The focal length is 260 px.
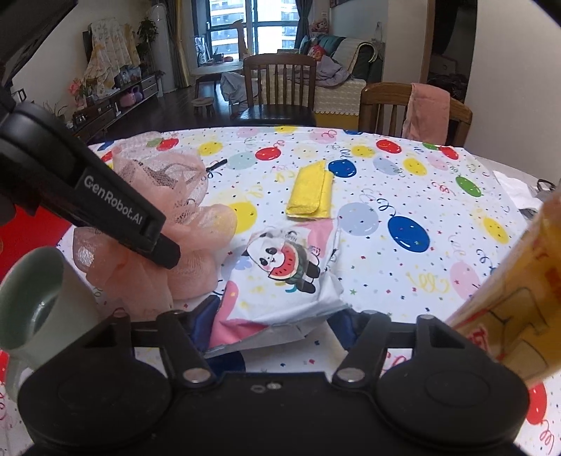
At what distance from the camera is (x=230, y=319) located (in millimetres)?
129

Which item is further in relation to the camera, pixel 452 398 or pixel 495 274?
pixel 495 274

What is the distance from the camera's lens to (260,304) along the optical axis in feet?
0.448

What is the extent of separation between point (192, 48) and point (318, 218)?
487.4 centimetres

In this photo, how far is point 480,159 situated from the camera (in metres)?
0.366

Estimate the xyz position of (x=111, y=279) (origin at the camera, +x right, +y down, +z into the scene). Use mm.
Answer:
(-96, 23, 131)

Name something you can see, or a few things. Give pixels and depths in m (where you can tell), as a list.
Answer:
- yellow-orange carton [519,298]
- pale green mug [35,305]
- folded yellow cloth [310,195]: 0.251 m

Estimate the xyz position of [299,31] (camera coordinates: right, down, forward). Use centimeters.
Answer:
(39.3, -340.7, 327.4)

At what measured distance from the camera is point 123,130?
2.583 meters

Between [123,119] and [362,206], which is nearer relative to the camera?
[362,206]

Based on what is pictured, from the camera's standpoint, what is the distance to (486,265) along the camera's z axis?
0.202 m

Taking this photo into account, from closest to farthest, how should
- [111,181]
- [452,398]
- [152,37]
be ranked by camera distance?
[452,398] → [111,181] → [152,37]

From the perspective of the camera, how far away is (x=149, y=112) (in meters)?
2.989

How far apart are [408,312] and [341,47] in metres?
2.271

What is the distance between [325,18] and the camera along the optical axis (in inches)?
115.18

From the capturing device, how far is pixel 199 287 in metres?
0.184

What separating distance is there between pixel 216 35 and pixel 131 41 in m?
1.591

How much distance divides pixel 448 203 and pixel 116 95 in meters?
3.671
